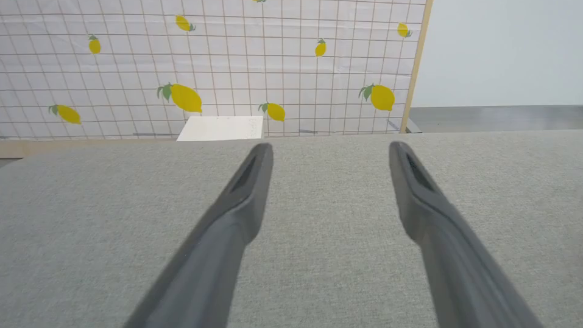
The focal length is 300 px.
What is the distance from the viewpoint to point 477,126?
3.679ft

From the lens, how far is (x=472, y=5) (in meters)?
0.912

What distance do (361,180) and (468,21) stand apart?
0.977 metres

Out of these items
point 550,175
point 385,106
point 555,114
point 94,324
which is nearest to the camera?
point 94,324

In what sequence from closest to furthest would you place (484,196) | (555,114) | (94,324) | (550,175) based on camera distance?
(94,324) < (484,196) < (550,175) < (555,114)

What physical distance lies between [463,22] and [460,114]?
379mm

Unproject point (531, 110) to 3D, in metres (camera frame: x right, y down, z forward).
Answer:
(1.062, -0.232, 1.185)

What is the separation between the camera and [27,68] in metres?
0.814

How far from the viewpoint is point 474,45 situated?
39.28 inches

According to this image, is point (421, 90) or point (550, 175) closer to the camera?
point (550, 175)

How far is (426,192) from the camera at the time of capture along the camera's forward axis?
0.271 feet

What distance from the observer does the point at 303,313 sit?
0.215 metres

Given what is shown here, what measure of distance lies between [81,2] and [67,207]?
66.9 cm

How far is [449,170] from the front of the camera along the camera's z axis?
1.124 ft

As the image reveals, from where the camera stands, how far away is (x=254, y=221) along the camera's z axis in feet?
0.291

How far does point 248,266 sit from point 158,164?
194 millimetres

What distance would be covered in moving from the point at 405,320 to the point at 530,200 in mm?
209

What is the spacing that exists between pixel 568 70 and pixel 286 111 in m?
1.199

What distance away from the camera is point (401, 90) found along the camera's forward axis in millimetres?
894

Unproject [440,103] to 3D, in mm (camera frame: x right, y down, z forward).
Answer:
(608, -246, 1137)

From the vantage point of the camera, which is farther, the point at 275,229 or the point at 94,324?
the point at 275,229

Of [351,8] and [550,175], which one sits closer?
[550,175]

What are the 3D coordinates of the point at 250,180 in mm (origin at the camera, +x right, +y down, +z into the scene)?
(-12, 5, 91)
